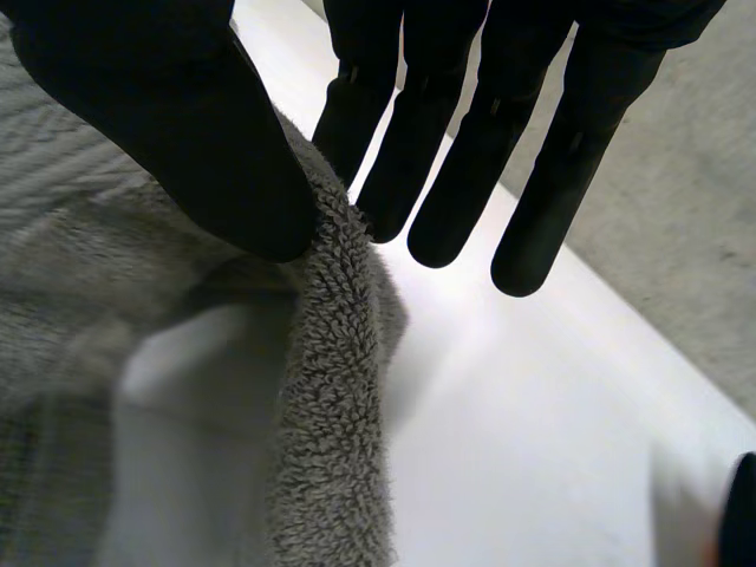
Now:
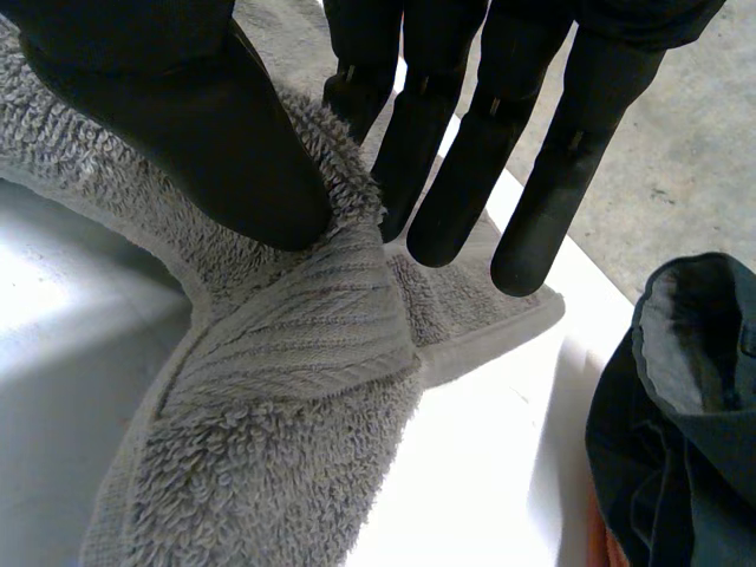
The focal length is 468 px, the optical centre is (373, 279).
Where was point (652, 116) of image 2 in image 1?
[715, 173]
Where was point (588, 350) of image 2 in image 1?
[678, 470]
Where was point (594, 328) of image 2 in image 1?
[677, 432]
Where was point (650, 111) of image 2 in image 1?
[712, 168]
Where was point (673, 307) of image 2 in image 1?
out of view
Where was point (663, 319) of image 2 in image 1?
out of view
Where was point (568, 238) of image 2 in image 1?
[626, 304]
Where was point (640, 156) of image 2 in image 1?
[704, 217]
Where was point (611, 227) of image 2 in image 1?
[674, 292]
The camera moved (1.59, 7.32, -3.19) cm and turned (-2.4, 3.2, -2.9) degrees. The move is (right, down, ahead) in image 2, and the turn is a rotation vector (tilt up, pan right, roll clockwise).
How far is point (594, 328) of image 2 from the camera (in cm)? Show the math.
Same point in image 1: (677, 432)
Lens distortion: small
Without the rotation = (677, 432) rotated by (2.4, -3.2, 2.9) degrees = (630, 420)
Shift in y = 420 - 328 = 92 px
Pixels from centre = 420 - 279 = 141 px
Depth = (focal length * move down - pixels from centre * move ahead) / shift = (468 * 7.32 - 141 * (-3.19)) / 92 = (3425.76 - (-449.79)) / 92 = 3875.55 / 92 = 42.1 cm
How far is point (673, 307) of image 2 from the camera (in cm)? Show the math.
Same point in image 1: out of view, so can't triangulate
Depth by eye ≈ 25.0 cm
